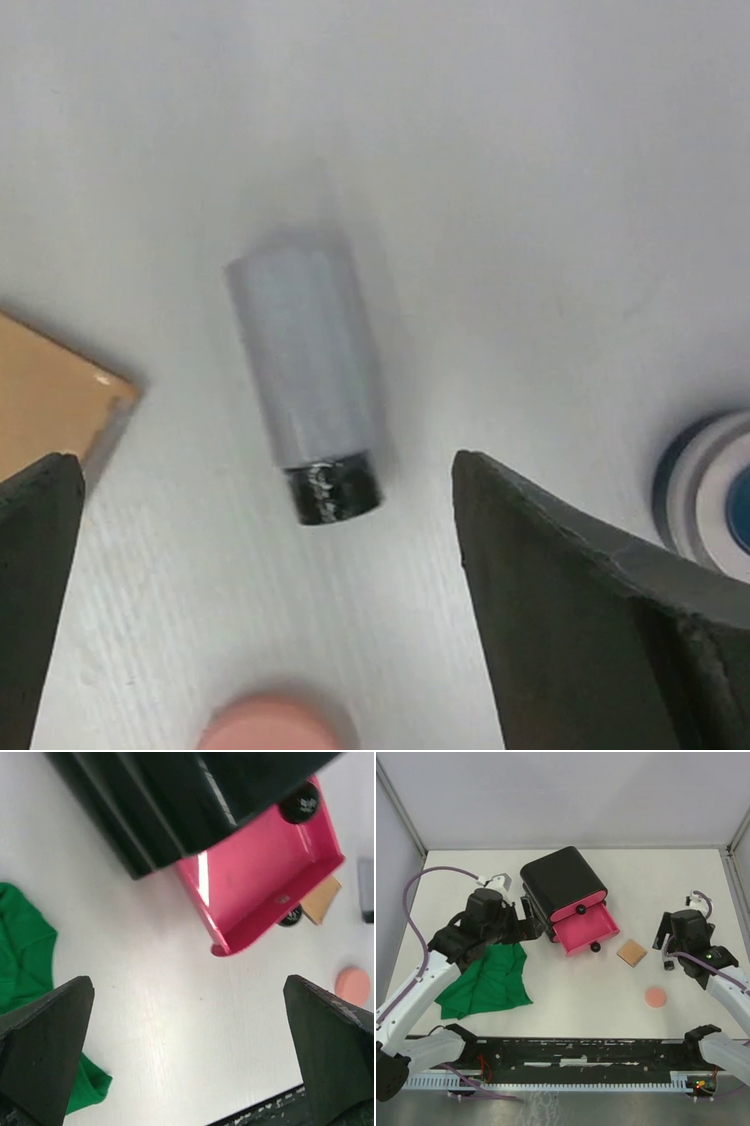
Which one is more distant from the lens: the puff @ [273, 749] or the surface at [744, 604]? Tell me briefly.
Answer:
The more distant is the puff @ [273, 749].
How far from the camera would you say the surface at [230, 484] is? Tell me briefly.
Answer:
I'd estimate 26.7 centimeters.
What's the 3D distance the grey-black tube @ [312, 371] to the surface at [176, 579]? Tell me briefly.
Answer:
approx 9.5 centimeters
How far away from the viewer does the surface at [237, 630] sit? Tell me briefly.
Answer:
It's 26.8 centimeters away.
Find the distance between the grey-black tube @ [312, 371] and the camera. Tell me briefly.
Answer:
Somewhere near 24.1 centimeters.
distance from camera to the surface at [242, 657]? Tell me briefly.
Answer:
Roughly 26.8 centimeters from the viewpoint.
